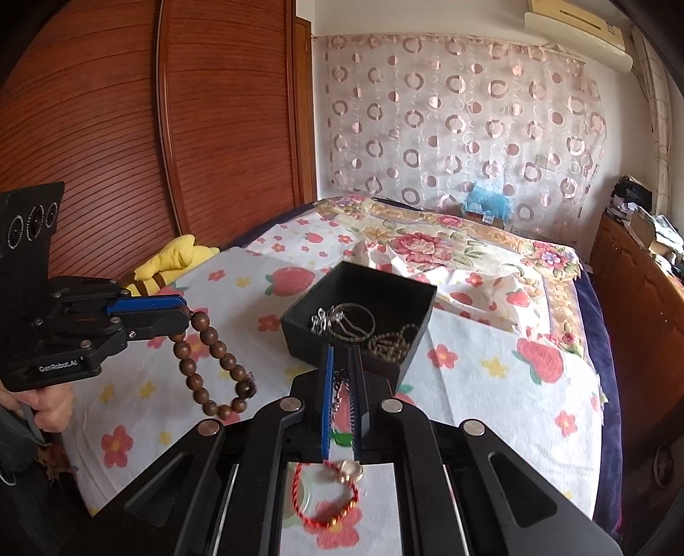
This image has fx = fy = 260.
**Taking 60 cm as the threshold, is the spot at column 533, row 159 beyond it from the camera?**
Yes.

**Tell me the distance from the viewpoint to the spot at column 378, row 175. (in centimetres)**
About 205 cm.

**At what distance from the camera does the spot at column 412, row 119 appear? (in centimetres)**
About 165 cm.

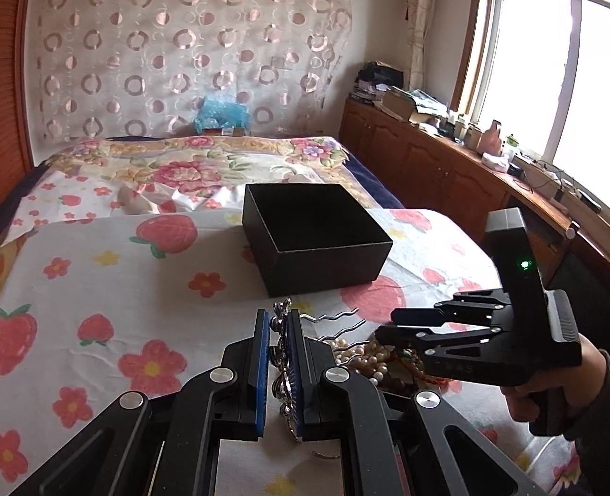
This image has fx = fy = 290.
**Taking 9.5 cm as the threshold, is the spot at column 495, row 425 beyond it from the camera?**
Yes.

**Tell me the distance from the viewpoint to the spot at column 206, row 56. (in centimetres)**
About 158 cm.

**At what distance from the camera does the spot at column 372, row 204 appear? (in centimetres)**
About 112 cm.

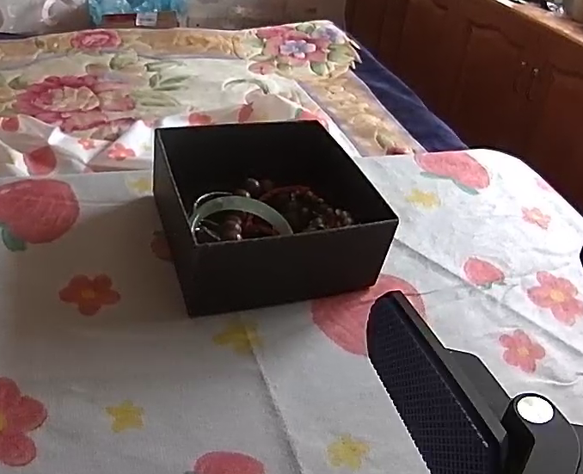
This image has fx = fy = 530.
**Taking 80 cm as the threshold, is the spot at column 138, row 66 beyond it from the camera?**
Yes.

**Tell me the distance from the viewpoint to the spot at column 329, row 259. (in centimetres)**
About 32 cm.

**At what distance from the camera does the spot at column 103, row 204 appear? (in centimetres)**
About 37 cm.

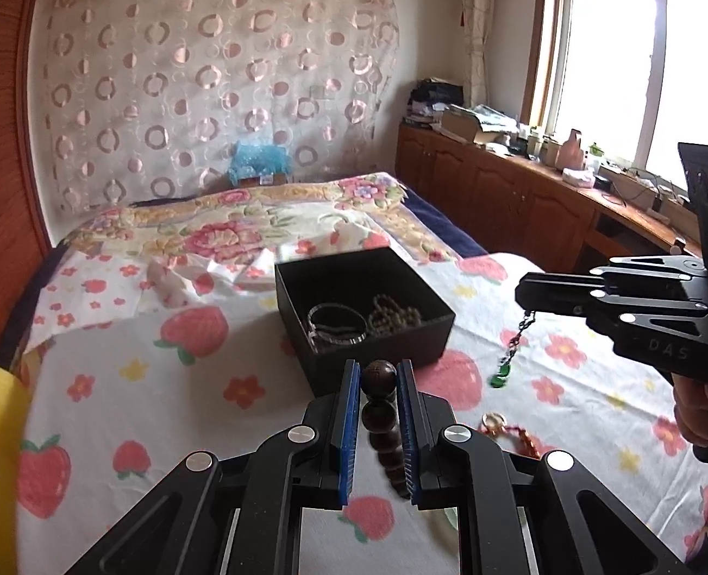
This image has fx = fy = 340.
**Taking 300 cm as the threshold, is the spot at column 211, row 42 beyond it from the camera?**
No.

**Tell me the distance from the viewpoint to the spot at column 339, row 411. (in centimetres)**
About 8 cm.

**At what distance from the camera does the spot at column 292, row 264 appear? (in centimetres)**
About 33 cm.

